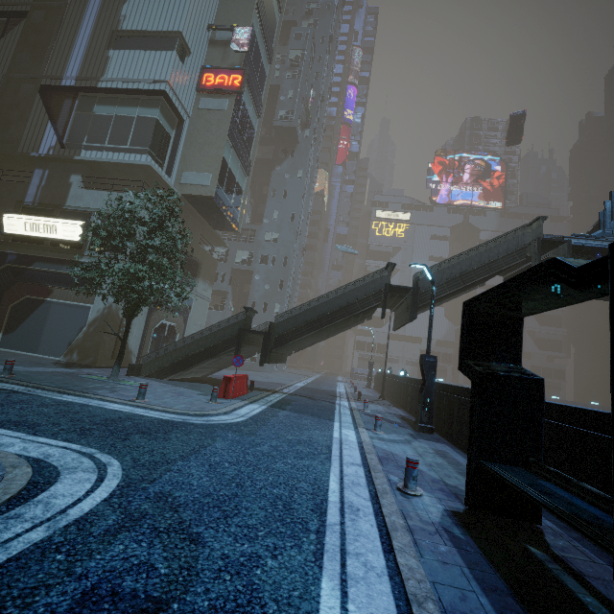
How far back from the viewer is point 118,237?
41.1 ft

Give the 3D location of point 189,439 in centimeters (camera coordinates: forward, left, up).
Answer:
(677, 259, -293)

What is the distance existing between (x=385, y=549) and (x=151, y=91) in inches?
1008

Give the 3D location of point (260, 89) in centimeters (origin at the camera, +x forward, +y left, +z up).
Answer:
(2819, 427, 1995)

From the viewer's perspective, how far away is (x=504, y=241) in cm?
1502

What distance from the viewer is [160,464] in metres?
5.21

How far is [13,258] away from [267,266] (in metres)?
23.6

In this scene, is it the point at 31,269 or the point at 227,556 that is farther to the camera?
the point at 31,269

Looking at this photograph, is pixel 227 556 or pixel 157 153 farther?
pixel 157 153

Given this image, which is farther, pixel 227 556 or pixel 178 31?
pixel 178 31

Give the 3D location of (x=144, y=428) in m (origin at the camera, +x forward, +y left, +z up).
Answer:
(7.10, 3.76, -2.81)

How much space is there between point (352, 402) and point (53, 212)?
21.7m

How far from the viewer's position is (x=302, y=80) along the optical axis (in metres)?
39.1

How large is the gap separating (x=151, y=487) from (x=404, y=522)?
3692 mm

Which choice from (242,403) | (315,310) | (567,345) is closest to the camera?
(242,403)

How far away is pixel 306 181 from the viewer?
136 ft

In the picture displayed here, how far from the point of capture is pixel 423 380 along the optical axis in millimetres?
12781

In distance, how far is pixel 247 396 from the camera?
14.1 m

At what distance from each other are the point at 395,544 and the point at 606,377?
96039mm

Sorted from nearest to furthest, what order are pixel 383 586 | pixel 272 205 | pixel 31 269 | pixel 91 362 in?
pixel 383 586 < pixel 91 362 < pixel 31 269 < pixel 272 205

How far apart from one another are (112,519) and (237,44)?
98.0 feet

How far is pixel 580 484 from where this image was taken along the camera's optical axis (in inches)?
160

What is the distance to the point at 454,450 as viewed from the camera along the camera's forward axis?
32.0 feet
